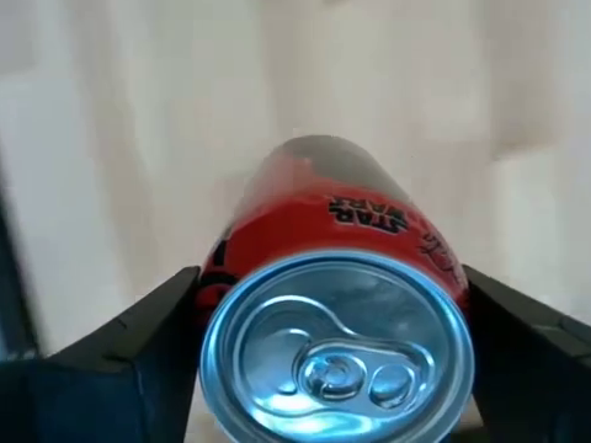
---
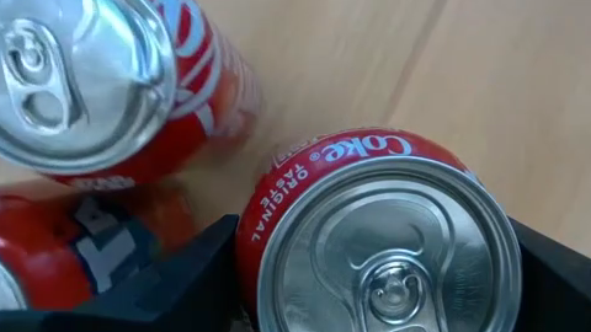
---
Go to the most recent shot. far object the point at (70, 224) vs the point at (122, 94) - The point at (70, 224)
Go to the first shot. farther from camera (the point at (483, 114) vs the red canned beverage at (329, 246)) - The point at (483, 114)
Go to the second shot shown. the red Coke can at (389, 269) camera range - 7.9 centimeters
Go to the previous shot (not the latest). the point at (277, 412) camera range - 8.0 centimeters
